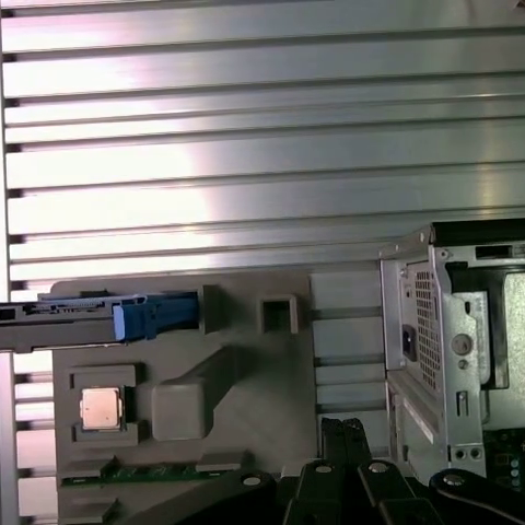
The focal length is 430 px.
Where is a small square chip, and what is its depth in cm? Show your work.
Location: (102, 408)
Edge pixels: (101, 388), (101, 430)
Apparent size = 430 - 388 = 42 px
True size: about 3.3 cm
Distance from the camera = focal length * true size / apparent size = 430 * 3.3 / 42 = 33.8 cm
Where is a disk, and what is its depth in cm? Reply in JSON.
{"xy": [78, 317], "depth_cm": 21.4}
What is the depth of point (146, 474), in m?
0.338
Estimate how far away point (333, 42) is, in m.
0.374
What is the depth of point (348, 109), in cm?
37.3
